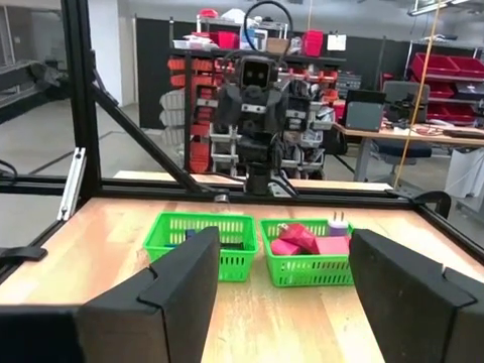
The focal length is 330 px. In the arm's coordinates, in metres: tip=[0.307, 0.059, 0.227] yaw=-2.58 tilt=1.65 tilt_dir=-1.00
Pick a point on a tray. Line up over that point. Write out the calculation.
Tray: pixel (229, 264)
Going straight down, the gripper lands: below the picture
Gap right in the picture ≈ -0.034 m
Gap up in the picture ≈ 0.292 m
Picture right, in the arm's axes = (cos(yaw), sin(yaw)) = (cos(-2.58), sin(-2.58)) = (-0.846, -0.533)
Picture up, in the arm's axes = (-sin(yaw), cos(yaw)) = (0.533, -0.846)
Move = gap right × picture right + gap up × picture up = -0.034 × (-0.846, -0.533) + 0.292 × (0.533, -0.846) = (0.184, -0.229) m
New position = tip + move = (0.307, 0.059) + (0.184, -0.229) = (0.491, -0.170) m
Distance to move = √(0.184² + (-0.229)²) = 0.294 m
Already lined up (within 0.02 m)? 0.294 ≥ 0.02, so no
